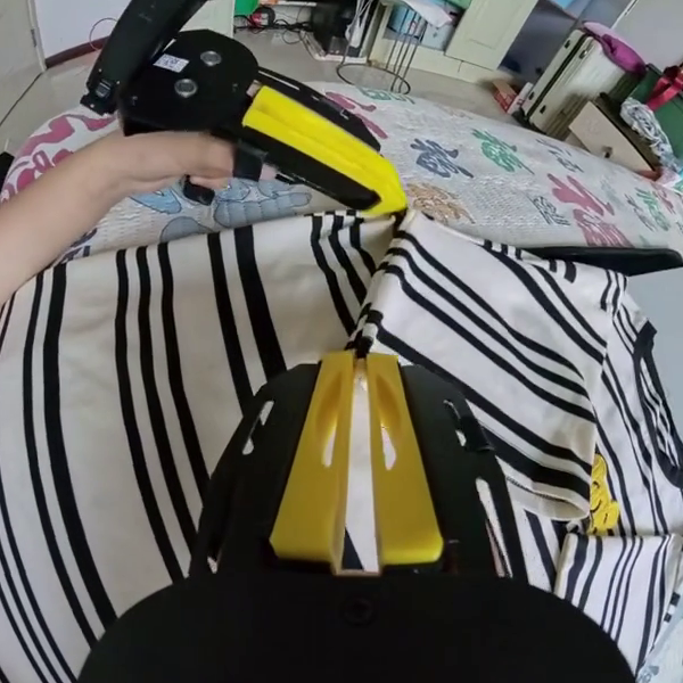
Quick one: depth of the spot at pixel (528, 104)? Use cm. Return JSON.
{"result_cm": 206.4}

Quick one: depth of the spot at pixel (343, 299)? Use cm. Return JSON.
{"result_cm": 29.4}

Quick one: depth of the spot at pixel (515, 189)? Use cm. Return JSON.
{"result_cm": 49.3}

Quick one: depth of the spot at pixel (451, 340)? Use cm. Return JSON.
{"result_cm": 29.4}

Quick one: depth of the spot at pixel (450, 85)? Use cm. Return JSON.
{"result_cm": 225.1}

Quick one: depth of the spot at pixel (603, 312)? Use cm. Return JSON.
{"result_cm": 36.5}

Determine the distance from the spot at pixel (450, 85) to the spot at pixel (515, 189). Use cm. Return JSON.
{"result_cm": 274.0}

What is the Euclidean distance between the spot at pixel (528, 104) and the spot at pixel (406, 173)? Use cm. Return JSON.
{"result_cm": 288.4}

